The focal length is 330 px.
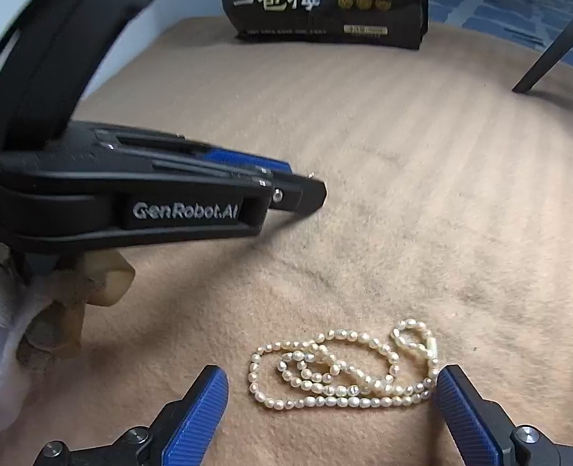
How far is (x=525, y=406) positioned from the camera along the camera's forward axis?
0.290 ft

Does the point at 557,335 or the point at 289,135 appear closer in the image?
the point at 557,335

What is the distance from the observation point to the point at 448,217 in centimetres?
15.2

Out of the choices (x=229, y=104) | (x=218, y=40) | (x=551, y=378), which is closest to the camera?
(x=551, y=378)

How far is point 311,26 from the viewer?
0.315 m

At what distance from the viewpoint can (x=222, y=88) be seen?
0.966 ft

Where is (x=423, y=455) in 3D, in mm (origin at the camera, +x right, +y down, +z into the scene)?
(48, 80, 90)

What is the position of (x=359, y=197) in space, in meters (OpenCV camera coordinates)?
(0.039, -0.020, 0.172)

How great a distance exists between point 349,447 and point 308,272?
0.080m

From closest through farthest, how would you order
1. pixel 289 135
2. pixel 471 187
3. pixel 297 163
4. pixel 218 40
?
pixel 471 187 < pixel 297 163 < pixel 289 135 < pixel 218 40

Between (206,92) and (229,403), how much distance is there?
28.1cm

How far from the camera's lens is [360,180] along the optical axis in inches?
7.05

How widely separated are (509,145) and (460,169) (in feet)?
0.172

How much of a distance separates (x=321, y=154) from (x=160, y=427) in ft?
0.562

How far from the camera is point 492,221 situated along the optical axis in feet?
0.474

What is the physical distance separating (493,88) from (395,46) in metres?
0.119

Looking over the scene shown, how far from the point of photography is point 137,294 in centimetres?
16.7

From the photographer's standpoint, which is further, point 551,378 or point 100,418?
point 100,418

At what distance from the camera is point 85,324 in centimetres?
16.5

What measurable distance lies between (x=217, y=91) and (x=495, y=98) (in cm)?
25.1

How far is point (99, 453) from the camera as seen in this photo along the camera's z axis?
0.063 m

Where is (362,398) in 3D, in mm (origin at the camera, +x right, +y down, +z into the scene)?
(28, 62, 109)

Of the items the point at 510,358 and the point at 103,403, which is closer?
the point at 510,358
